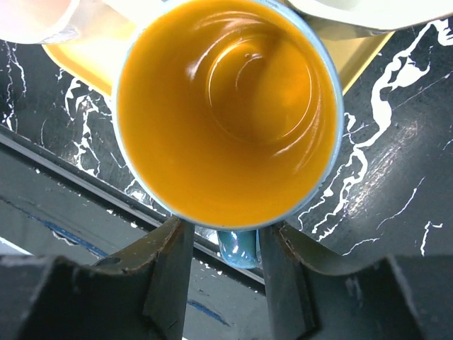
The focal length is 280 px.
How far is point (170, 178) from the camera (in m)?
0.116
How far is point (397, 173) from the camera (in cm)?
20.4
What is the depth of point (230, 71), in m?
0.156
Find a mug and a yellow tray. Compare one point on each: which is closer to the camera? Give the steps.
Mug: pixel (228, 122), depth ≈ 16.4 cm
Yellow tray: pixel (93, 60), depth ≈ 21.9 cm
Depths: 16.4 < 21.9
Answer: mug
